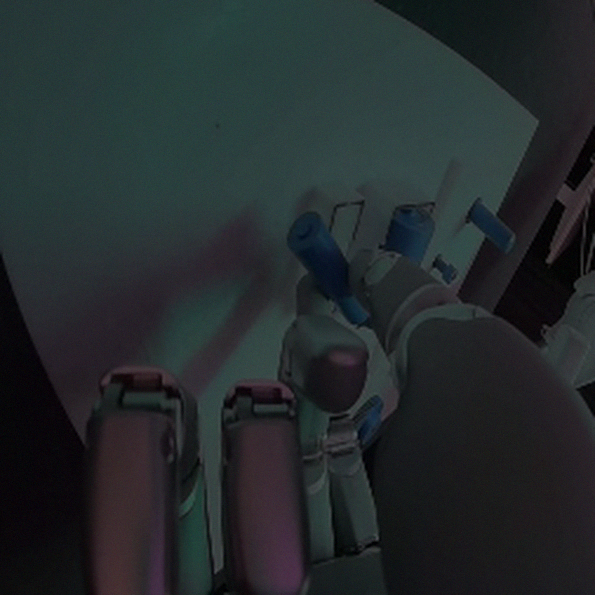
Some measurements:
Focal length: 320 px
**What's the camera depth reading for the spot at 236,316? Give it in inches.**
Depth: 5.6 inches.

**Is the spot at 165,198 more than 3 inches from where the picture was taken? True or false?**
True

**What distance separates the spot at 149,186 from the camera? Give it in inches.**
The spot at 149,186 sits about 3.6 inches away.

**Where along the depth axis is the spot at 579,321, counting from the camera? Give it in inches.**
10.0 inches.

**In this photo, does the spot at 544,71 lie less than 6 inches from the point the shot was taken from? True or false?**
False

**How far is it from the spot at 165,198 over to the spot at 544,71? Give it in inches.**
Close to 12.1 inches.

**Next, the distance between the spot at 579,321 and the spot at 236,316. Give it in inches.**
About 13.9 inches.

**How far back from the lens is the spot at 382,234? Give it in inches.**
The camera is 5.9 inches from the spot at 382,234.

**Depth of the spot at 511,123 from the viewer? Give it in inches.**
I'd say 8.4 inches.

